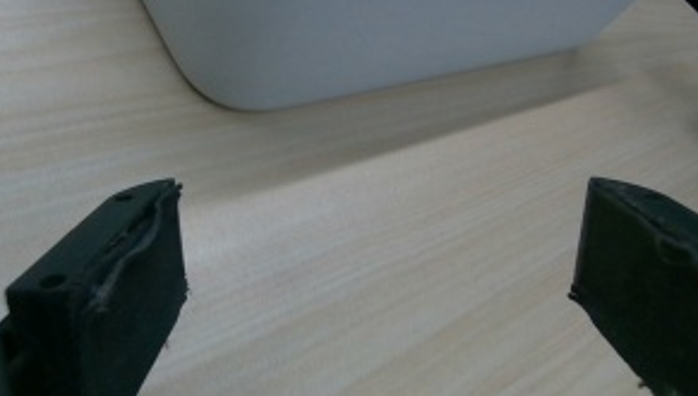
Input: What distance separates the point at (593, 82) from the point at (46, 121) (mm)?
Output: Estimated: 326 millimetres.
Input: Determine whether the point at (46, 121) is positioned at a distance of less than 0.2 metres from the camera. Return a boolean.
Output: True
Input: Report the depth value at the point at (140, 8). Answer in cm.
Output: Roughly 20.9 centimetres.
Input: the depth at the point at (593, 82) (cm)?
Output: The depth is 35.0 centimetres.
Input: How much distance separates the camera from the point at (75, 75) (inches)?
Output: The point at (75, 75) sits about 7.1 inches away.
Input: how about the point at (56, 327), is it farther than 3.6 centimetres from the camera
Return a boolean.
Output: True
